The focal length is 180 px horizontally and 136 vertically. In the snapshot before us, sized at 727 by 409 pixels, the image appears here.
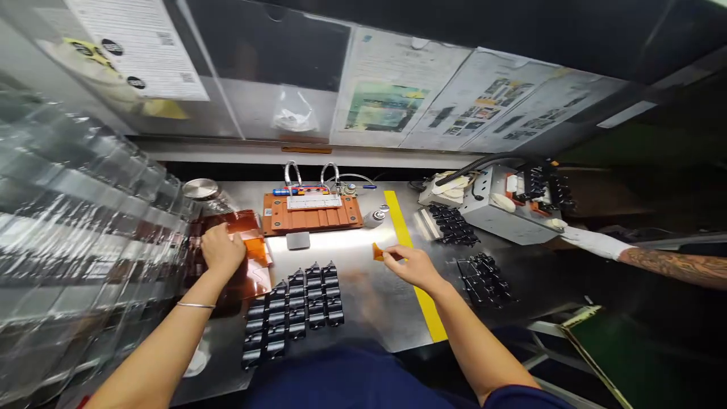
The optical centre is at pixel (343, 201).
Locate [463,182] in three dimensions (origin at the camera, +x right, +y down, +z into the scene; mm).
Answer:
(468, -101, 699)

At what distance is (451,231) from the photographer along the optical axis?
0.638 meters

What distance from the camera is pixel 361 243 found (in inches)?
24.26

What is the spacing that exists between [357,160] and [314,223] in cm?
29.9

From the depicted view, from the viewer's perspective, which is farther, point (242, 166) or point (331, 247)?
point (242, 166)

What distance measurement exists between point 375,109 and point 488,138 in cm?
40.1

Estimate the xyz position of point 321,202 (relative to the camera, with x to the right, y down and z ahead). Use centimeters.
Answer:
(-7.1, 0.4, 56.0)

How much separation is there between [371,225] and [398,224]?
0.122 meters

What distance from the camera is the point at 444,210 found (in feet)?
2.229

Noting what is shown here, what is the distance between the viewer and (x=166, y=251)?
40.9cm

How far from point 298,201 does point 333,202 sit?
107 mm

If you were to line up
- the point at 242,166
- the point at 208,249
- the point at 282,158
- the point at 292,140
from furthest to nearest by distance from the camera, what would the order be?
the point at 242,166 > the point at 282,158 > the point at 292,140 > the point at 208,249

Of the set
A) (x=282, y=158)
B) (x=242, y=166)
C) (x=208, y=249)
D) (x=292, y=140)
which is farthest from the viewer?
(x=242, y=166)

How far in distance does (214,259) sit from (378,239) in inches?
18.74

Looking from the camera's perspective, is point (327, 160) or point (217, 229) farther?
point (327, 160)

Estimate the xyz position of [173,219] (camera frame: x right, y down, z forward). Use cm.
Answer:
(-41.9, 5.8, 43.6)

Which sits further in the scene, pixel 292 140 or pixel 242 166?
pixel 242 166

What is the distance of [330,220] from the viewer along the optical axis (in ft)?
1.831

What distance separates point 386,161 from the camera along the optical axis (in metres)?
0.594

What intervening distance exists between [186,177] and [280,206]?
5.585 ft

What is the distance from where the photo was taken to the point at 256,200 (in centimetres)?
62.1

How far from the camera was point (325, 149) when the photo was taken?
0.525 metres

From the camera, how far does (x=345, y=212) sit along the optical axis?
0.575 metres
